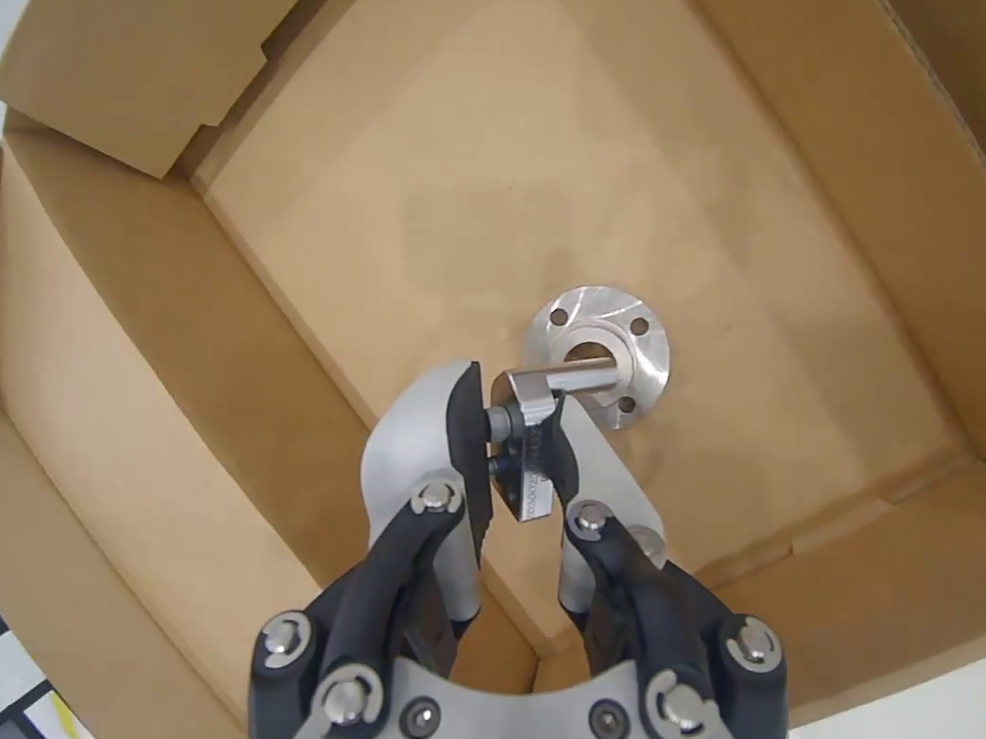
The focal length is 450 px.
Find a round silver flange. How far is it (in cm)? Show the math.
Location: (590, 317)
Opposite edges: (547, 303), (660, 394)
Apparent span = sqrt((660 - 547)^2 + (394 - 303)^2) = 145 px
Actual span ≈ 5.5 cm
Distance = focal length * actual span / apparent span = 450 * 5.5 / 145 = 17.1 cm
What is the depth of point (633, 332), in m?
0.167
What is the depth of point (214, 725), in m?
0.279
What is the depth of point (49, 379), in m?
0.216
